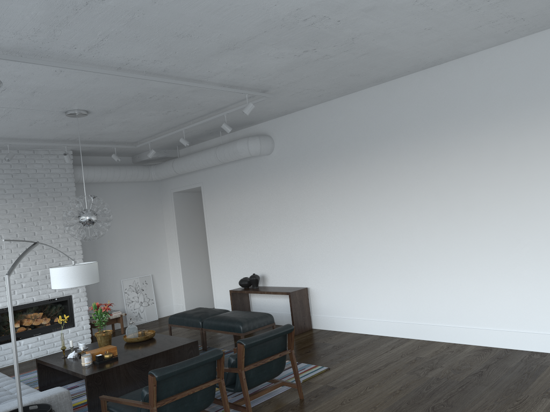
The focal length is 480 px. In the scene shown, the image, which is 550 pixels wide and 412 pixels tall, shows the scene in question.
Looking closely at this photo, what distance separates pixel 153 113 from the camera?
6.21 m

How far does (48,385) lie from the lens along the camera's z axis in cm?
552

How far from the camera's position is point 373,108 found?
241 inches

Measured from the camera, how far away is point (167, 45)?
3.98m

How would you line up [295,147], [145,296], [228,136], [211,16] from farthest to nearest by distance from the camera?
[145,296], [228,136], [295,147], [211,16]

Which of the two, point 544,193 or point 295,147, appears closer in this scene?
point 544,193

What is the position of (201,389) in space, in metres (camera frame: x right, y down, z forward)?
(-0.57, 1.43, 3.70)

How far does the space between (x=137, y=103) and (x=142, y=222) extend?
4174mm

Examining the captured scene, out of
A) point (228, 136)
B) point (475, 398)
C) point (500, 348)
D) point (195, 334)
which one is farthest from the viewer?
point (228, 136)

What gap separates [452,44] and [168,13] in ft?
9.59

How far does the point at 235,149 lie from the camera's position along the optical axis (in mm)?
7389

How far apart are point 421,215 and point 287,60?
8.17 ft

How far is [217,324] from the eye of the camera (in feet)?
20.5

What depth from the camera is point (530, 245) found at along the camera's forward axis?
4915 mm

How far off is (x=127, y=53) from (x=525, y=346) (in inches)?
191

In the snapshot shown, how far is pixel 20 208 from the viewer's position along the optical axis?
727cm

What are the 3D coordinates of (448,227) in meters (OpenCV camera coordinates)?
(2.01, 0.25, 5.52)

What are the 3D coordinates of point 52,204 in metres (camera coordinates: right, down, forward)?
(-3.56, -0.03, 7.62)

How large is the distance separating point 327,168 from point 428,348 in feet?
8.85

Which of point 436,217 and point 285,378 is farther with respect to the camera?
point 436,217

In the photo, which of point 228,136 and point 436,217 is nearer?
point 436,217

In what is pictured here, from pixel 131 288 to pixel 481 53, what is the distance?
23.1 ft

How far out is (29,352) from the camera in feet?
23.5
